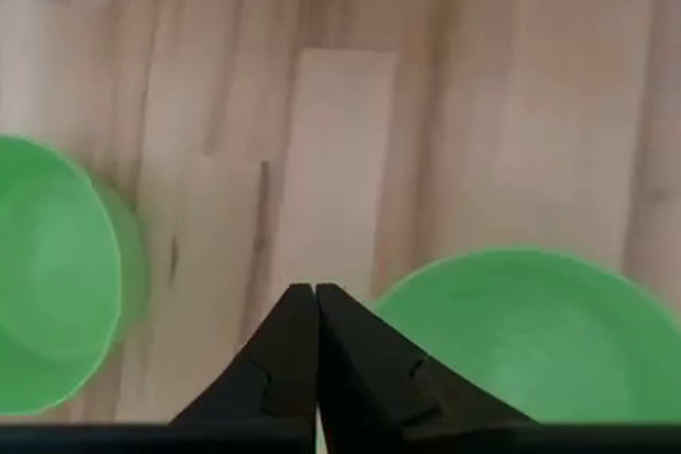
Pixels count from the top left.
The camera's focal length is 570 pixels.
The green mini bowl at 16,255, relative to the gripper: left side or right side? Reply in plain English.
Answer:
To reach the green mini bowl at 16,255, the hand has to go left.
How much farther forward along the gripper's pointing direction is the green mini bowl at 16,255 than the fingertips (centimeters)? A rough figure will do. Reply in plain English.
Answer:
The fingertips would draw level with the green mini bowl at 16,255 after a forward move of 17 cm.
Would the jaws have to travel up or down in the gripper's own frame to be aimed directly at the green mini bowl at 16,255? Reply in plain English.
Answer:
In the gripper's own frame, the vertical direction toward the green mini bowl at 16,255 is down.
